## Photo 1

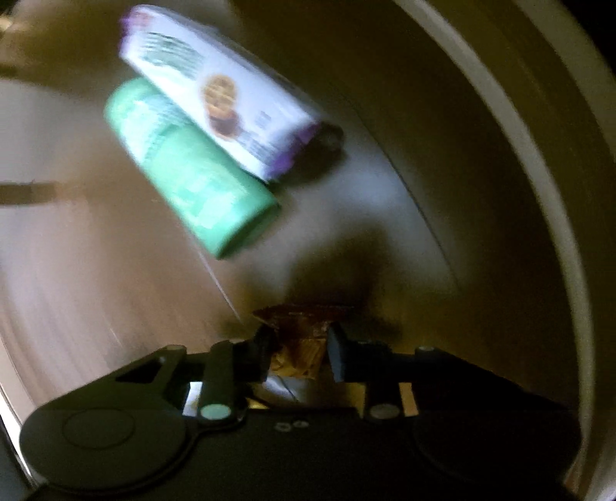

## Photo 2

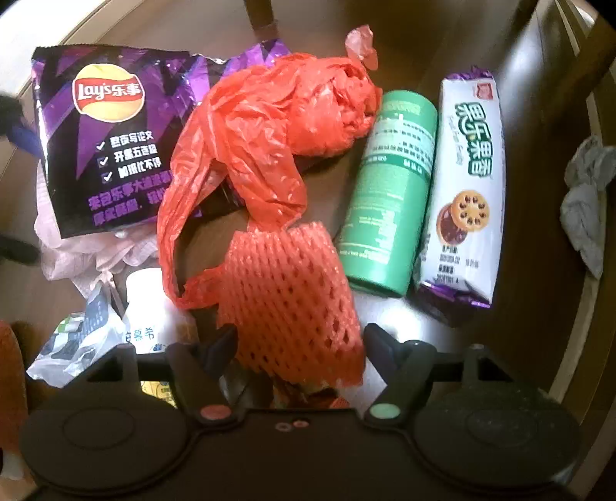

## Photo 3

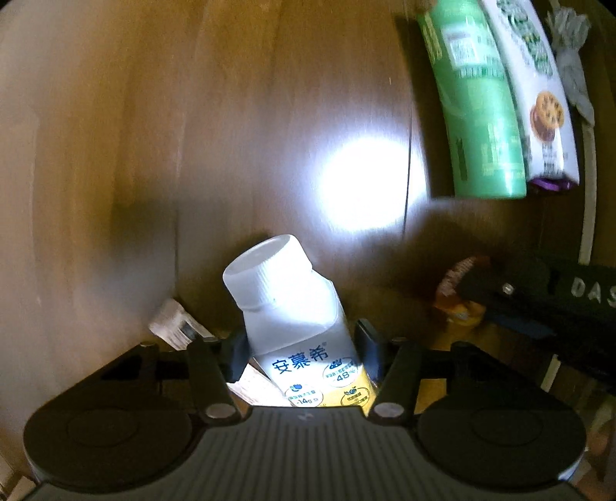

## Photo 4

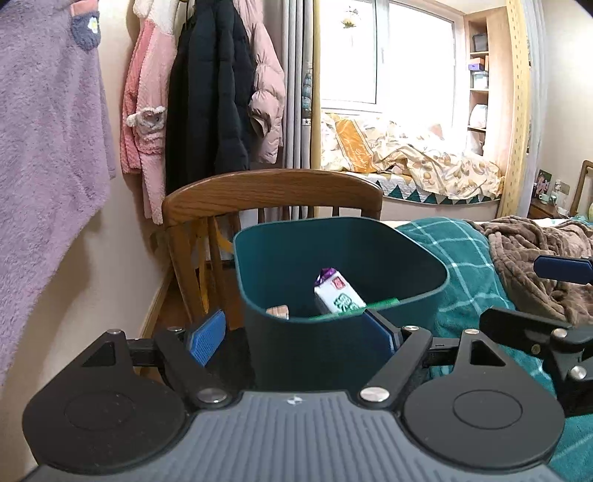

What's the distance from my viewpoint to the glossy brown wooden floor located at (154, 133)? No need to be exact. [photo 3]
14 cm
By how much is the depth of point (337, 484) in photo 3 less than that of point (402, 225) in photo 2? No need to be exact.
11 cm
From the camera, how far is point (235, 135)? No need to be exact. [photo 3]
15 cm
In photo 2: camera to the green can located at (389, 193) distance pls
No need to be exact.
15 cm
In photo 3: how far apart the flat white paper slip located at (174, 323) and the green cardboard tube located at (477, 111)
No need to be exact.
21 cm
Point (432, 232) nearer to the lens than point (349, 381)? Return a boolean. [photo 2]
false
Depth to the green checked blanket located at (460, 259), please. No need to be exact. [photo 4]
54 cm
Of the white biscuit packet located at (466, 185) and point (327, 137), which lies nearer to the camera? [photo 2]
the white biscuit packet located at (466, 185)
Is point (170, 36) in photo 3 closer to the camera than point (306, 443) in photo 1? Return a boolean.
false
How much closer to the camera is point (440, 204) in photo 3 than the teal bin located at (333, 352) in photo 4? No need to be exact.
5 cm
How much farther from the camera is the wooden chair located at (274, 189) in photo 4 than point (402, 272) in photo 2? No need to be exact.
39 cm
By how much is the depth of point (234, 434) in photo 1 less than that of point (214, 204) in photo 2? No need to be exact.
16 cm
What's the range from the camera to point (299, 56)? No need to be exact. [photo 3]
14 cm
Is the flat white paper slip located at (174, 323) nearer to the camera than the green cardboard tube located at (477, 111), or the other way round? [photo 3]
the green cardboard tube
